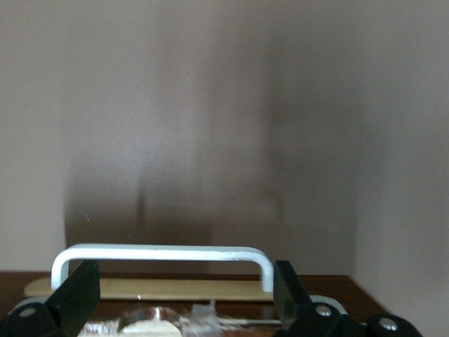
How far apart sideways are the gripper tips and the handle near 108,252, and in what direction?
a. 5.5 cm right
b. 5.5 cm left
b. 5.5 cm left
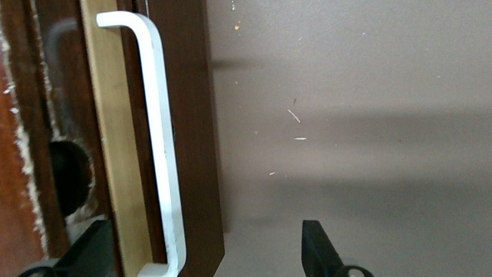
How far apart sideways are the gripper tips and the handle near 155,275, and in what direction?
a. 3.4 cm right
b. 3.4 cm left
b. 3.4 cm left
